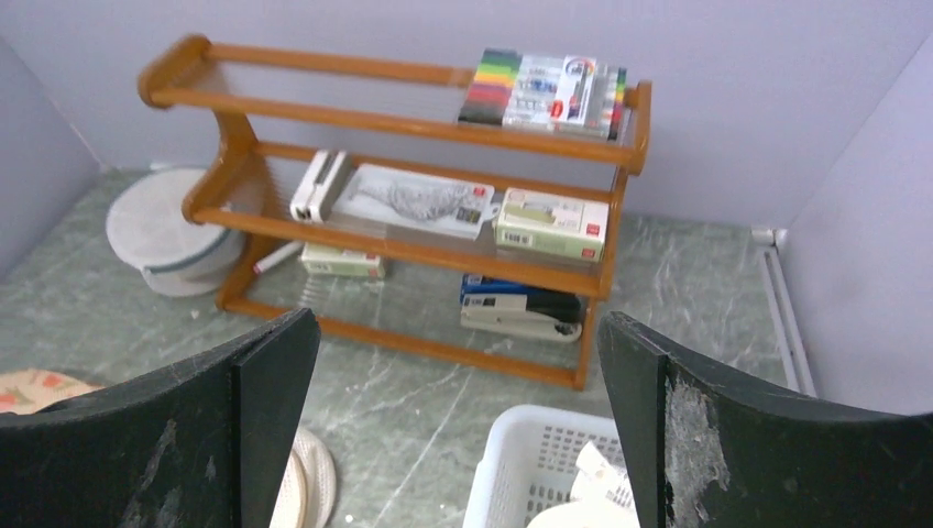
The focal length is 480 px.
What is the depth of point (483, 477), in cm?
42.1
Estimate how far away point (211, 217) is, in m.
0.56
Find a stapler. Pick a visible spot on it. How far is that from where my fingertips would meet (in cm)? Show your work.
Where the fingertips would meet: pixel (456, 321), depth: about 14.9 cm
Stapler: pixel (533, 314), depth: about 57.7 cm
Forward = object depth - fingertip depth = 57.7 - 14.9 = 42.8 cm
Right of the fingertips: about 7.6 cm
Down from the fingertips: about 4.4 cm
Straight-line distance = sqrt(forward^2 + right^2 + down^2) = sqrt(42.8^2 + 7.6^2 + 4.4^2) = 43.7 cm
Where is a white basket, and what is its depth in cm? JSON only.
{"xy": [539, 435], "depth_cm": 46.7}
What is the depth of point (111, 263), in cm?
72.3
